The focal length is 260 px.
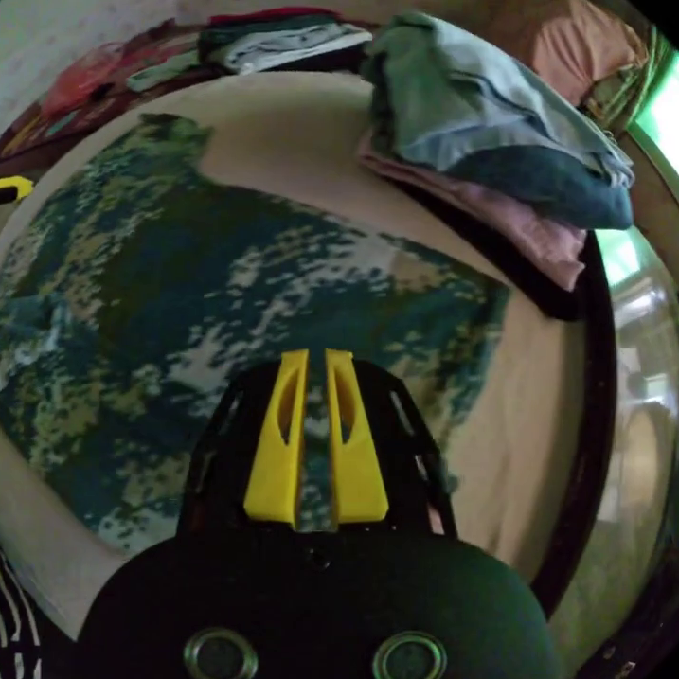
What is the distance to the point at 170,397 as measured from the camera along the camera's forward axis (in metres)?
0.198

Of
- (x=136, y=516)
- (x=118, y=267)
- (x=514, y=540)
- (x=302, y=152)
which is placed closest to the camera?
(x=136, y=516)

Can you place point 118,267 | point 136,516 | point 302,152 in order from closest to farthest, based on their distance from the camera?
1. point 136,516
2. point 118,267
3. point 302,152

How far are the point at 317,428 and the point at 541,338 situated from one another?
0.279 metres

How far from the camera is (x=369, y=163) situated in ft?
0.955

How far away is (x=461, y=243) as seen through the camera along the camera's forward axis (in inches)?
11.42

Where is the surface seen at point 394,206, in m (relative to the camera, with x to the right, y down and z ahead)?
(0.068, -0.158, 0.294)

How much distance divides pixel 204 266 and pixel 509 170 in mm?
323

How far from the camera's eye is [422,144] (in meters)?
0.191

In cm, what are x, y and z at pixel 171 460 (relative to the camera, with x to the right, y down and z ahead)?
(-14.3, 10.3, 18.3)

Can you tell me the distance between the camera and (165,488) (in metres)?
0.174

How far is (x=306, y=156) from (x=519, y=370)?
0.368m

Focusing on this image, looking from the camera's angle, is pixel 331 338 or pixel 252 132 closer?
pixel 331 338

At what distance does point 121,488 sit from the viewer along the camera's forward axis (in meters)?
0.166

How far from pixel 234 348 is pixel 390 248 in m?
0.187

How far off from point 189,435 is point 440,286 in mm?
278

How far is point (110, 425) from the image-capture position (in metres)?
0.181

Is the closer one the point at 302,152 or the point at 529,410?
the point at 529,410

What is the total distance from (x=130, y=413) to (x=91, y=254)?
0.224 meters

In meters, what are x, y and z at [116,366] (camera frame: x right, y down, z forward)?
(-0.217, 0.024, 0.199)

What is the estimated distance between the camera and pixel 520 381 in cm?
24.9

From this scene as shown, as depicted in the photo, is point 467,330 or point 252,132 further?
point 252,132

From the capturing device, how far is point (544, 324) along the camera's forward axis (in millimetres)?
276
